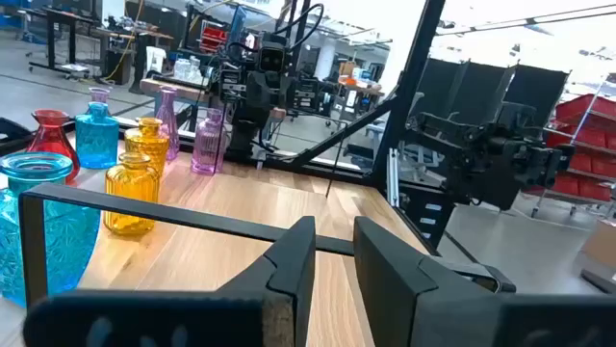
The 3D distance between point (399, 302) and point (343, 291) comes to two hundred seventy-one millimetres.
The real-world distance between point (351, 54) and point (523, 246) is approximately three thousand eighty-four millimetres.
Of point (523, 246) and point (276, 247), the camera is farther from point (523, 246).
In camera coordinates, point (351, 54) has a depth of four thousand two hundred fifty-six millimetres.
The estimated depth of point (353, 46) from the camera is four thousand two hundred twenty-six millimetres.
